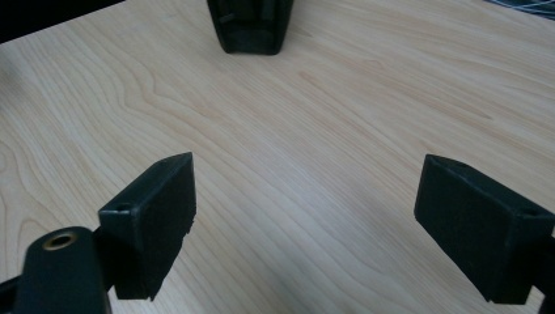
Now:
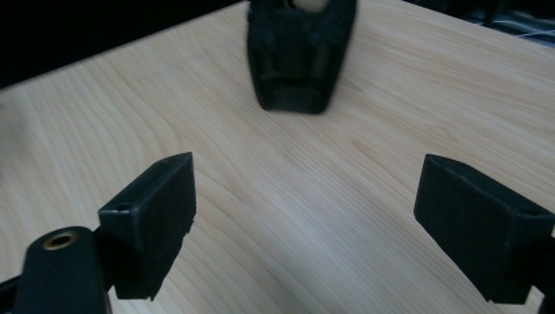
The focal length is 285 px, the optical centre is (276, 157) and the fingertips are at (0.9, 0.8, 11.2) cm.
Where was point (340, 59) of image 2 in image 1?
[290, 5]
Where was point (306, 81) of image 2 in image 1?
[259, 23]
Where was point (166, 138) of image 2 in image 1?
[144, 76]
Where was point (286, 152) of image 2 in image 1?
[245, 84]
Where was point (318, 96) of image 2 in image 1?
[271, 37]
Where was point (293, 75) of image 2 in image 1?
[247, 16]
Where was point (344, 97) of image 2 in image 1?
[296, 41]
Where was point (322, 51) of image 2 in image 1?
out of view
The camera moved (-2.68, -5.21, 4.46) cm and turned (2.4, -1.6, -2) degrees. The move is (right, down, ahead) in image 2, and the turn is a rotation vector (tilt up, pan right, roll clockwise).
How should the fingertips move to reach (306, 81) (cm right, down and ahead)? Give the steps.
Match in image 1: (259, 23)
Lens distortion: small
With the camera's turn undone = (259, 23) rotated by (-2.4, 1.6, 2) degrees = (272, 37)
Shift in y = 37 − 81 = -44 px
Pixels from centre = 37 − 157 = -120 px
Depth = (focal length × move down − pixels from centre × move ahead) / shift = (285 × (-5.21) − (-120) × 4.46) / (-44) = (-1484.85 − (-535.2)) / (-44) = -949.65 / (-44) = 21.6 cm
Right of the camera = (x − centre x) × depth / focal length = (306 − 276) × 21.6 / 285 = 2.3 cm
Down from the camera = (y − centre y) × depth / focal length = (81 − 157) × 21.6 / 285 = -5.8 cm
Offset = (right, down, depth) − fingertips = (2.3, -5.8, 21.6) − (0.9, 0.8, 11.2) = (1.4, -6.6, 10.4) cm
Would closing now pinch that exact spot? no
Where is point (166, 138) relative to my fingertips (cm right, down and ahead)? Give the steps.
Match in image 1: (144, 76)
Lens distortion: small
With the camera's turn undone = (144, 76) rotated by (-2.4, 1.6, 2) degrees = (158, 85)
Shift in y = 85 − 138 = -53 px
Pixels from centre = 85 − 157 = -72 px
Depth = (focal length × move down − pixels from centre × move ahead) / shift = (285 × (-5.21) − (-72) × 4.46) / (-53) = (-1484.85 − (-321.12)) / (-53) = -1163.73 / (-53) = 22.0 cm
Right of the camera = (x − centre x) × depth / focal length = (166 − 276) × 22.0 / 285 = -8.5 cm
Down from the camera = (y − centre y) × depth / focal length = (138 − 157) × 22.0 / 285 = -1.5 cm
Offset = (right, down, depth) − fingertips = (-8.5, -1.5, 22.0) − (0.9, 0.8, 11.2) = (-9.4, -2.3, 10.8) cm
Would closing now pinch that exact spot? no
